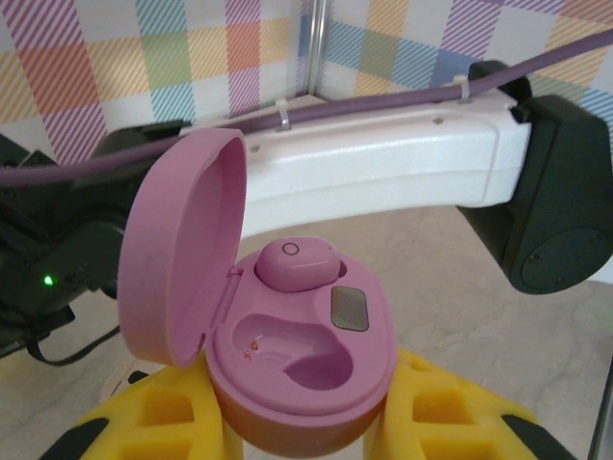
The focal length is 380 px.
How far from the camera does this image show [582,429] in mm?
337

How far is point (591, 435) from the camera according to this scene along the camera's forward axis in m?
0.33

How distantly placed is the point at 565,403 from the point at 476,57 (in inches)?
23.74

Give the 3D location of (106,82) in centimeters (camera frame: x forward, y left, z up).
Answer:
(58.7, 31.5, 23.2)

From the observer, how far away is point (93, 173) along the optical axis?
16.8 cm

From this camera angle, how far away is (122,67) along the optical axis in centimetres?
59.7

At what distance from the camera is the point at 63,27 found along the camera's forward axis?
51.2 cm

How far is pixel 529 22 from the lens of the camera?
2.081ft

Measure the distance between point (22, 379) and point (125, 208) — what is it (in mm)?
253

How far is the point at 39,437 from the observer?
0.29 metres

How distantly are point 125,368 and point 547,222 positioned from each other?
325 mm

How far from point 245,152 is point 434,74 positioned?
30.91 inches

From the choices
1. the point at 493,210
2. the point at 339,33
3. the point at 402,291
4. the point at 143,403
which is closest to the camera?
the point at 143,403

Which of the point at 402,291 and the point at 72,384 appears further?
the point at 402,291

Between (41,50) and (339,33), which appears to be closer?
(41,50)

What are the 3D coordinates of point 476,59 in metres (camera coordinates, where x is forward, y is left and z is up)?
(0.707, -0.318, 0.318)

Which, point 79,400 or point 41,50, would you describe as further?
point 41,50

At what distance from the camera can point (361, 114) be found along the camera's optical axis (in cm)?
20.1

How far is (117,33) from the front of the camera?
0.57 metres

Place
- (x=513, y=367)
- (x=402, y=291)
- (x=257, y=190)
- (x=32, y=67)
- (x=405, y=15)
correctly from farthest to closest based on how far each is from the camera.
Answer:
(x=405, y=15) → (x=32, y=67) → (x=402, y=291) → (x=513, y=367) → (x=257, y=190)

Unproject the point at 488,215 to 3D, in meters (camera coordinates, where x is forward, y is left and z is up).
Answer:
(0.242, -0.116, 0.009)

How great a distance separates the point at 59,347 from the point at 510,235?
1.264ft

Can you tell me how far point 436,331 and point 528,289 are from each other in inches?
7.37
